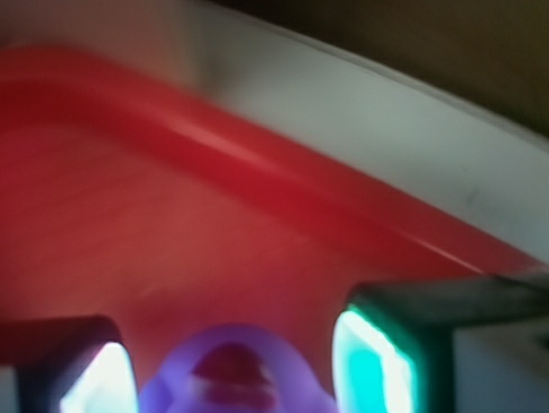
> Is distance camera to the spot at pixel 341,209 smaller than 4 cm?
no
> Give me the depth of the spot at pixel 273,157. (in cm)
9.5 cm
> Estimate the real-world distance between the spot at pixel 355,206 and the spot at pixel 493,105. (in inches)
2.7 in
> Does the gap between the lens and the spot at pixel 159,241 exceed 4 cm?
yes
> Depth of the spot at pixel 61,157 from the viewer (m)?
0.105 m
